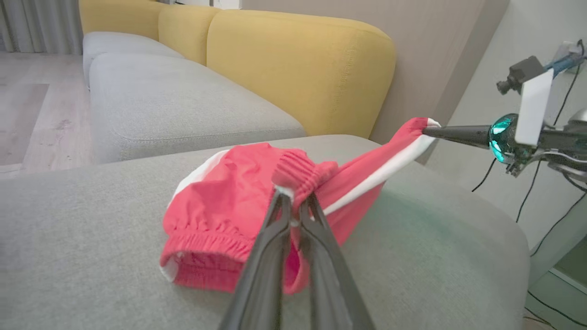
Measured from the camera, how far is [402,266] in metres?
0.256

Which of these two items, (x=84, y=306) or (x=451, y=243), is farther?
(x=451, y=243)

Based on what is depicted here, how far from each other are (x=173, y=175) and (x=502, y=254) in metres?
0.511

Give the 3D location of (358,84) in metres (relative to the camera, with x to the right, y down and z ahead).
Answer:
(0.212, -0.299, 0.730)

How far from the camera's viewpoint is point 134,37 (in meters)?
1.772

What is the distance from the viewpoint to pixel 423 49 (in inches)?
30.49

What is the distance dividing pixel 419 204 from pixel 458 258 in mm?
109

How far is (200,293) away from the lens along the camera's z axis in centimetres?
17.7

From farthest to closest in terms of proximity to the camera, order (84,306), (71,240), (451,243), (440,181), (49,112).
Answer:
(49,112)
(440,181)
(451,243)
(71,240)
(84,306)

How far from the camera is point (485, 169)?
2.999 feet

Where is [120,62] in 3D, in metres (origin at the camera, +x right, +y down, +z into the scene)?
(-0.728, -0.475, 0.913)

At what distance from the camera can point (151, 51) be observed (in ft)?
4.513

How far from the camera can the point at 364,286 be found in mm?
222

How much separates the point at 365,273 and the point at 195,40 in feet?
5.609

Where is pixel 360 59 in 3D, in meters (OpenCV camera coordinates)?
(0.210, -0.362, 0.693)

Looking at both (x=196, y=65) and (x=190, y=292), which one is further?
(x=196, y=65)

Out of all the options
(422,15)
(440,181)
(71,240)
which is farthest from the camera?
(422,15)

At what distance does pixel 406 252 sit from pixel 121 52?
1588mm

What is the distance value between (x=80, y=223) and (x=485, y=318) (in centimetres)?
43.4

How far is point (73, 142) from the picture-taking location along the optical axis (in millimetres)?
954

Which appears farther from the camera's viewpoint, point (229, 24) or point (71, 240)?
point (229, 24)

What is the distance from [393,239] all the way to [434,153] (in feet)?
3.124

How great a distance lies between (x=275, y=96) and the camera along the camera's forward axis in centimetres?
93.0
